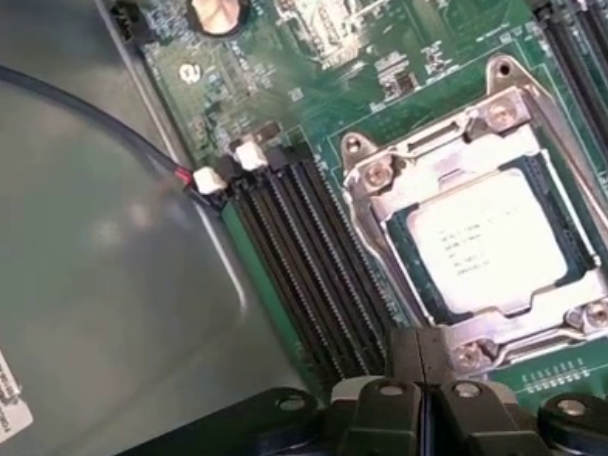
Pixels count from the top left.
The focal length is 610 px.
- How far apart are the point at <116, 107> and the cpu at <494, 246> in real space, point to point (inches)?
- ~5.5 in
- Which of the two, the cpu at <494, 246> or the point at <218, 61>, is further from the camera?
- The point at <218, 61> is farther.
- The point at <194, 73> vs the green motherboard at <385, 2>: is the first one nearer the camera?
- No
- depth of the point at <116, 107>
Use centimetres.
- Approximately 22.2 cm.
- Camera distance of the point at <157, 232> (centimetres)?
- The depth is 21.7 cm.
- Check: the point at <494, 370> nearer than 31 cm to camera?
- Yes
